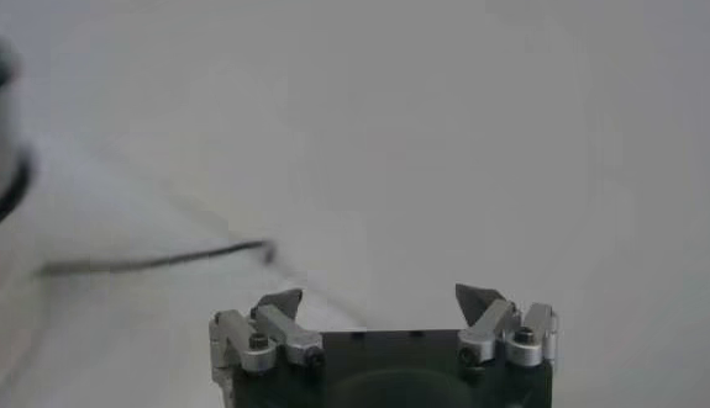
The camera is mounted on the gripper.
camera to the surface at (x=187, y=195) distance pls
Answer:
It's 21.6 inches away.
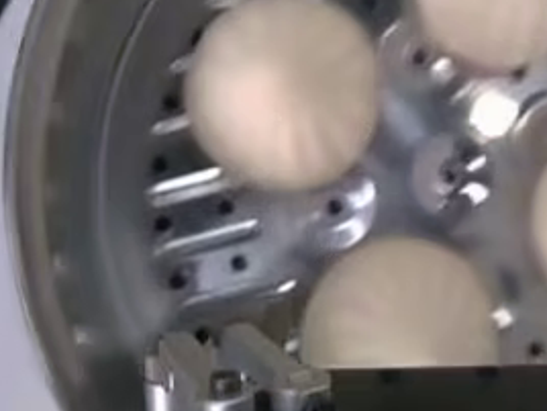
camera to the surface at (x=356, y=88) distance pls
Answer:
It's 9.6 inches away.
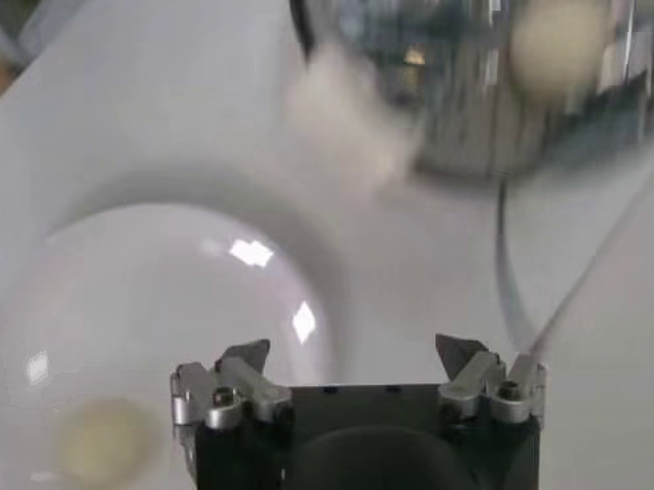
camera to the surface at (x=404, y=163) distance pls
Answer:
It's 10.4 inches away.
